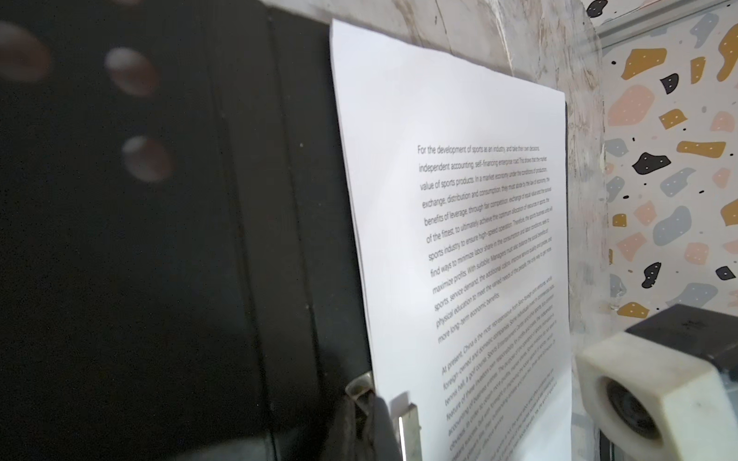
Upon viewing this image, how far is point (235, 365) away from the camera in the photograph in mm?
71

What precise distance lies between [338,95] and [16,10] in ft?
0.214

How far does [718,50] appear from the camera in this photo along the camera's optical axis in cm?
45.5

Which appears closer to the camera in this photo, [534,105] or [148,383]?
[148,383]

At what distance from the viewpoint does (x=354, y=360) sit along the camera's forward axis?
3.82 inches

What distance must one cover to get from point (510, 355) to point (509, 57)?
0.586 feet

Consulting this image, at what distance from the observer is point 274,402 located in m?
0.078

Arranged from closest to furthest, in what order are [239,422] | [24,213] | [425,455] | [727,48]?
1. [24,213]
2. [239,422]
3. [425,455]
4. [727,48]

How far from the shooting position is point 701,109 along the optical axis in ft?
1.540

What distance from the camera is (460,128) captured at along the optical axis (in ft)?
0.485

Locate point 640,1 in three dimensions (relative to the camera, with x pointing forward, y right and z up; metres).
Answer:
(0.468, 0.393, 0.309)

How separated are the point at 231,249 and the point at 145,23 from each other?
4.5 cm

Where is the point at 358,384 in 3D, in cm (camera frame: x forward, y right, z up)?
(9.8, -0.3, -4.6)

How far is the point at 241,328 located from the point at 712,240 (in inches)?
26.43

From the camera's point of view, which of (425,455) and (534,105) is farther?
(534,105)

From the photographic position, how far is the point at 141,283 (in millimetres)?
59

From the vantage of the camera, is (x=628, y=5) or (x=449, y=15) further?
(x=628, y=5)

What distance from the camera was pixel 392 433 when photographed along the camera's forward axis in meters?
0.076

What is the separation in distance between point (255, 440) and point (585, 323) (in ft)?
1.314

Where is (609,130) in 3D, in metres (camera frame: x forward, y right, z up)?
(0.541, 0.408, 0.158)

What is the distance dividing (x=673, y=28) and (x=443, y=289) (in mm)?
628

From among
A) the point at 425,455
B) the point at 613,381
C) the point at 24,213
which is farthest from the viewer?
the point at 425,455

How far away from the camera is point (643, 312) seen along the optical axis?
0.527 m
